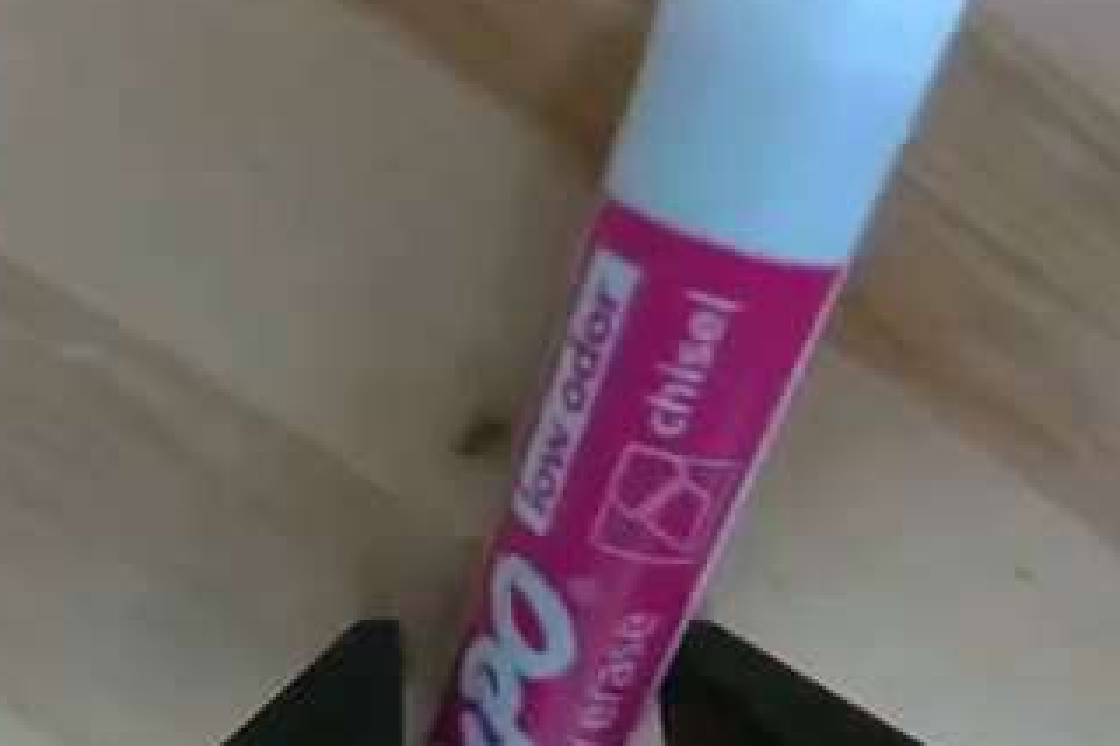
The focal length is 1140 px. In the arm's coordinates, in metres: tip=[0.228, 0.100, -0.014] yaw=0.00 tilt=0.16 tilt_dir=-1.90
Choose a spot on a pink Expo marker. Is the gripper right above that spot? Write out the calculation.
Pink Expo marker: pixel (614, 530)
Going straight down, the gripper lands at: (556, 679)
Gap right in the picture ≈ 0.002 m
Gap up in the picture ≈ 0.027 m
Picture right, in the arm's axes = (cos(yaw), sin(yaw)) = (cos(0.00), sin(0.00)) = (1.000, 0.000)
Picture up, in the arm's axes = (-sin(yaw), cos(yaw)) = (0.000, 1.000)
Move = gap right × picture right + gap up × picture up = 0.002 × (1.000, 0.000) + 0.027 × (0.000, 1.000) = (0.002, 0.027) m
Target = tip + move = (0.228, 0.100) + (0.002, 0.027) = (0.230, 0.127) m
Distance to move = √(0.002² + 0.027²) = 0.027 m
Lined up (within 0.02 m)? 0.027 ≥ 0.02, so no
